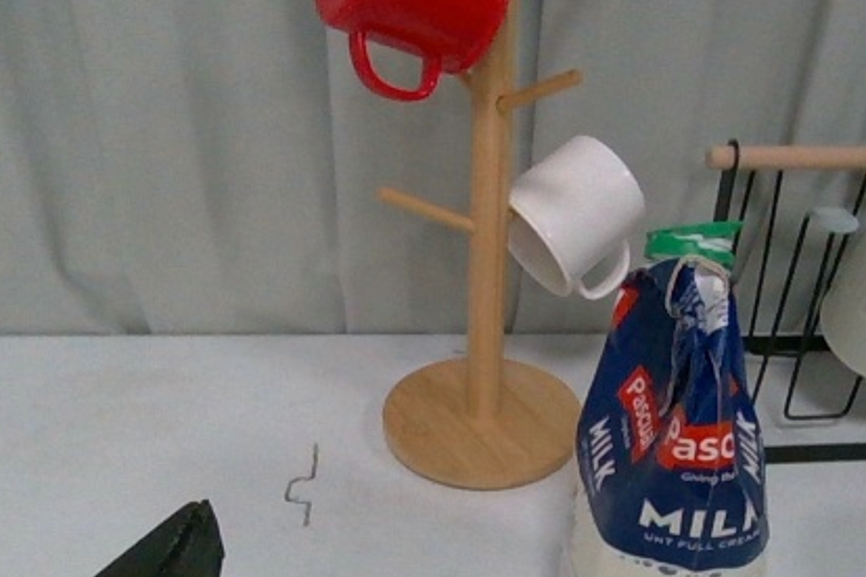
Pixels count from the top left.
* **the milk distance from viewpoint:** 0.275 metres.
* **claw alignment to the milk:** Right 0.057 metres; down 0.118 metres.
